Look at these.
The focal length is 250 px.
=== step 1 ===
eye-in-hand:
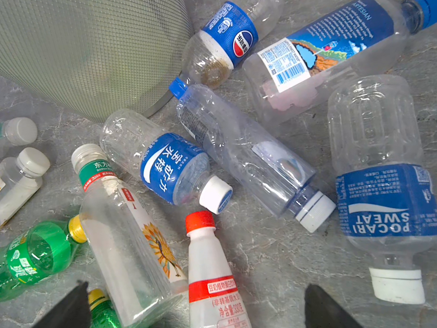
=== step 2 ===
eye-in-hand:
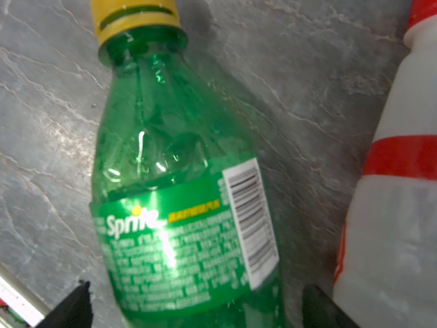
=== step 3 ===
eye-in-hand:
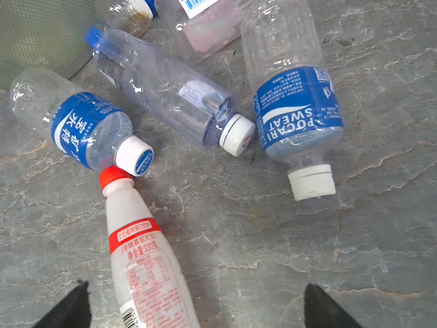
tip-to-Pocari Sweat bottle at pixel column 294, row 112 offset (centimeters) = right 7.3, up 3.3 and forward 11.2
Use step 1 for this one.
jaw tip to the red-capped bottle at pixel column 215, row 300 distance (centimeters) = 13.7
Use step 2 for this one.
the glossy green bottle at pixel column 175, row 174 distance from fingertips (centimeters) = 5.4
